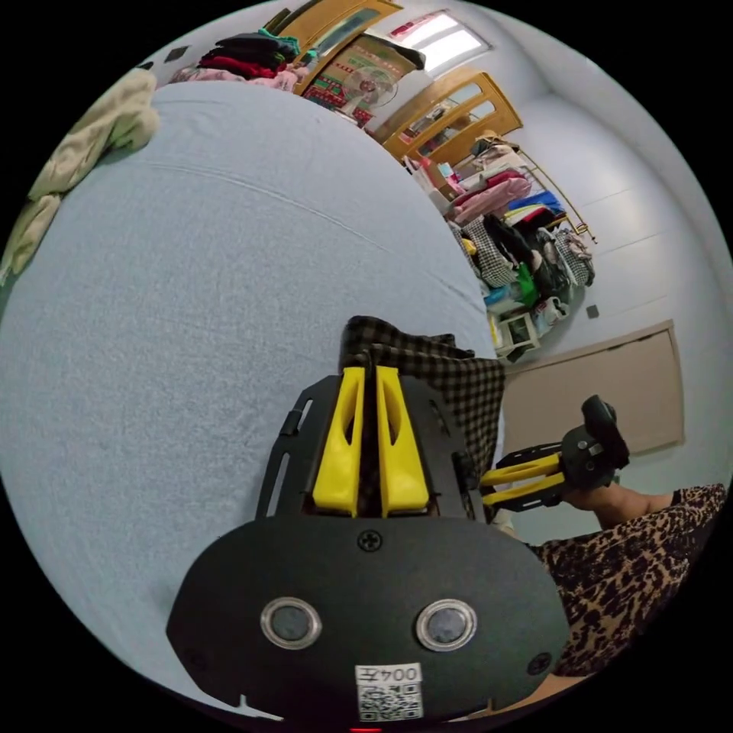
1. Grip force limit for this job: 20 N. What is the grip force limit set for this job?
20 N
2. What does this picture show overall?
A fisheye view of a bedroom from a black and yellow gripper over a bed with a pale blue sheet, with a person in a leopard-print garment holding a second gripper and piles of clothes in the background.
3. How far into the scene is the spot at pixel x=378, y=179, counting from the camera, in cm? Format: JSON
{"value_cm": 38.7}
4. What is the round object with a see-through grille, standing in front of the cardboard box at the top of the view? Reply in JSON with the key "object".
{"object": "fan"}
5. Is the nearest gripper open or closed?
Nearly closed
